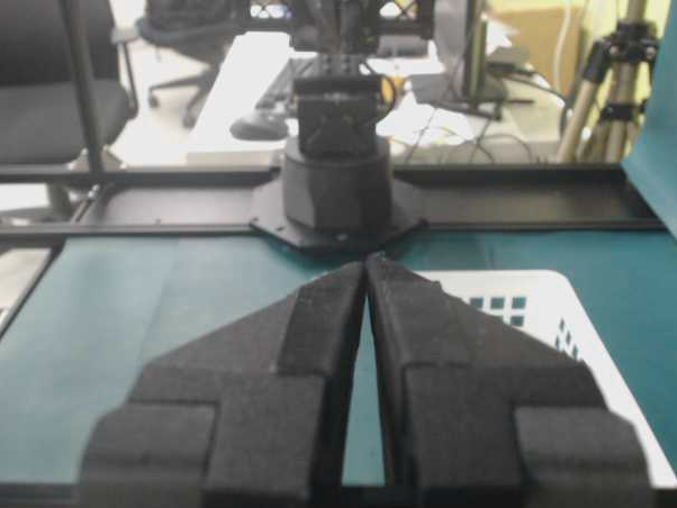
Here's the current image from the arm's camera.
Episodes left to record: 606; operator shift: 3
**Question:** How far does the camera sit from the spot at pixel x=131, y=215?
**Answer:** 82 cm

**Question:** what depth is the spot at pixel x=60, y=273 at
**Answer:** 71 cm

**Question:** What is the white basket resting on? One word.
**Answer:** Table

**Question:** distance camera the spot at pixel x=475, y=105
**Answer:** 127 cm

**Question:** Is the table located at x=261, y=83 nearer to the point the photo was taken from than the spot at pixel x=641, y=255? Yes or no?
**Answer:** no

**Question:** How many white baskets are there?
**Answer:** There is one white basket.

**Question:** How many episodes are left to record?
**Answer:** There are 606 episodes left to record.

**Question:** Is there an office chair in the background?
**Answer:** Yes, at the upper left.

